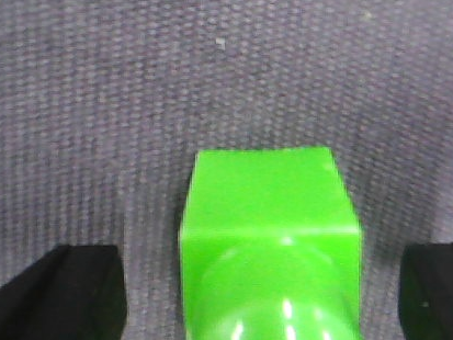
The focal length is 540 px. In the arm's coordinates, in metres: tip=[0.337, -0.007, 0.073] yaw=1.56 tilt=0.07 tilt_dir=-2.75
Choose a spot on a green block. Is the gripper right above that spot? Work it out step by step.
Green block: at (264, 199)
Going straight down, the gripper lands at: (256, 242)
Offset right in the image ≈ 0.001 m
Offset up in the image ≈ 0.023 m
Image right, in the arm's axes = (cos(yaw), sin(yaw)) = (cos(1.56), sin(1.56)) = (0.011, 1.000)
Image up, in the arm's axes = (-sin(yaw), cos(yaw)) = (-1.000, 0.011)
Move = offset right × image right + offset up × image up = 0.001 × (0.011, 1.000) + 0.023 × (-1.000, 0.011) = (-0.023, 0.001) m
Goal = tip + move = (0.337, -0.007) + (-0.023, 0.001) = (0.314, -0.006) m
Distance to move = √((-0.023)² + 0.001²) = 0.023 m
Lined up (within 0.02 m)? 0.023 ≥ 0.02, so no
